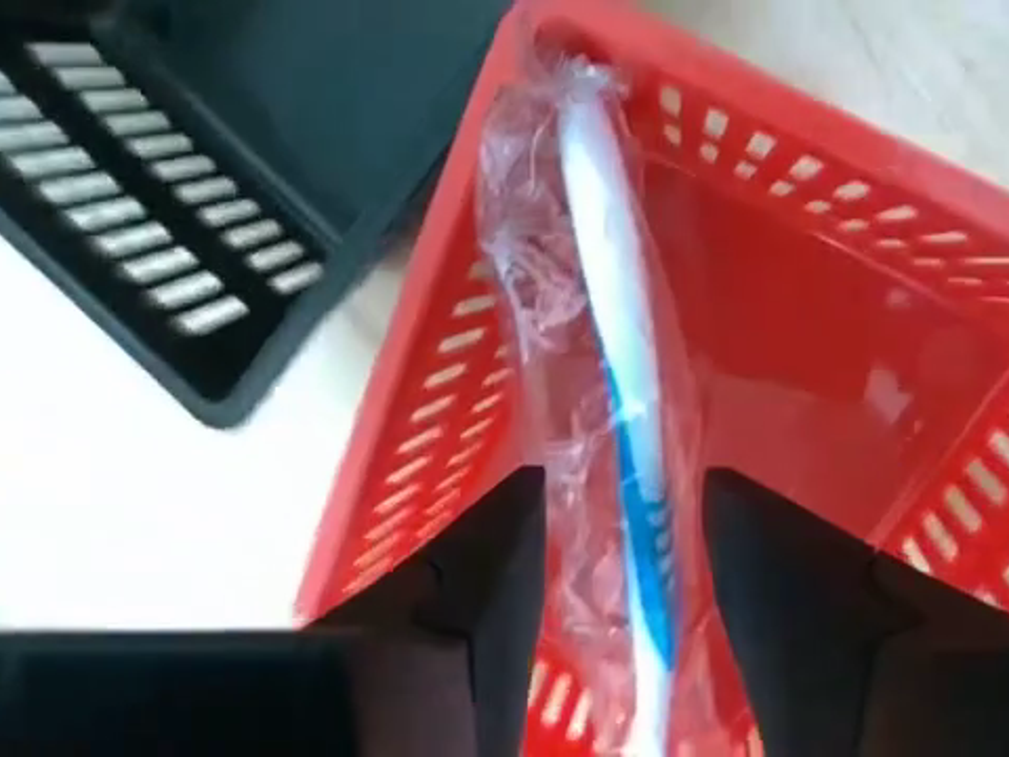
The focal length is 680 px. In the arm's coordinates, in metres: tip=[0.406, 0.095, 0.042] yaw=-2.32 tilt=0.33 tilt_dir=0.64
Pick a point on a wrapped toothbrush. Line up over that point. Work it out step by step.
Wrapped toothbrush: pixel (612, 400)
Where the gripper would land: (629, 503)
Gap right in the picture ≈ -0.002 m
Gap up in the picture ≈ 0.018 m
Picture right, in the arm's axes = (cos(yaw), sin(yaw)) = (cos(-2.32), sin(-2.32)) = (-0.681, -0.732)
Picture up, in the arm's axes = (-sin(yaw), cos(yaw)) = (0.732, -0.681)
Move = gap right × picture right + gap up × picture up = -0.002 × (-0.681, -0.732) + 0.018 × (0.732, -0.681) = (0.015, -0.011) m
New position = tip + move = (0.406, 0.095) + (0.015, -0.011) = (0.421, 0.084) m
Distance to move = √(0.015² + (-0.011)²) = 0.019 m
Lined up before the move (within 0.02 m)? 0.019 < 0.02, so yes
